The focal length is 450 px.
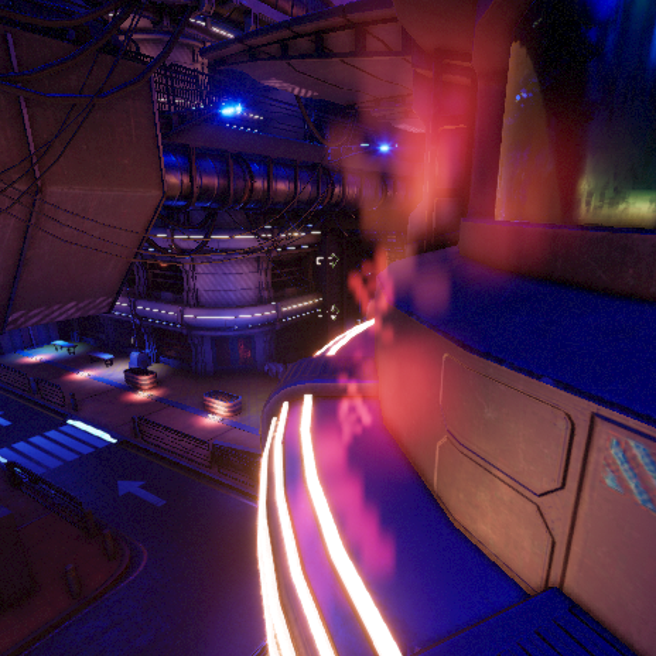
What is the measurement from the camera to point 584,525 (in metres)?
1.05

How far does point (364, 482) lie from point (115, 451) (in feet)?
73.7

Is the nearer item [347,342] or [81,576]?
[347,342]

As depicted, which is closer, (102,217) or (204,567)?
(102,217)

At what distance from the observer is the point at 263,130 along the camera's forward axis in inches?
1457

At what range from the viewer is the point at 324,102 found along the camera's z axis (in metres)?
29.5

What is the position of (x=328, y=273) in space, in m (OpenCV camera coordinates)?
(0.16, -3.79, 33.09)

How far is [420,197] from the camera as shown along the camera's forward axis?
2746cm

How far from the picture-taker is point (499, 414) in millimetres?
1286

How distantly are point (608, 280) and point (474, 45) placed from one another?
210cm

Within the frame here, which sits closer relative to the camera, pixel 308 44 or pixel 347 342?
pixel 347 342

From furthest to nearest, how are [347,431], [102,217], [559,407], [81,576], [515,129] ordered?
[81,576] > [102,217] > [515,129] > [347,431] > [559,407]

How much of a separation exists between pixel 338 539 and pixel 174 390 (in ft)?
92.6

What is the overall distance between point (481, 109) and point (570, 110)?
180cm

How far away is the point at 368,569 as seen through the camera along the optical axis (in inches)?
53.8

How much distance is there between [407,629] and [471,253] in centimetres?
200

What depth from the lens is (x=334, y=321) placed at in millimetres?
34841

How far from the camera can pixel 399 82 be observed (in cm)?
848

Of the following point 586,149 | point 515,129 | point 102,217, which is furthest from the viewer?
point 102,217

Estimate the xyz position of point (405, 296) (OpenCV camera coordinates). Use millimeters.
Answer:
(375, -145, 2158)

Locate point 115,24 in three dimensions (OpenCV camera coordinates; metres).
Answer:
(-3.45, -4.93, 8.12)

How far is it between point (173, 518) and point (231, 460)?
3.42 metres

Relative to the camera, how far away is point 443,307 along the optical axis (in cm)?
184
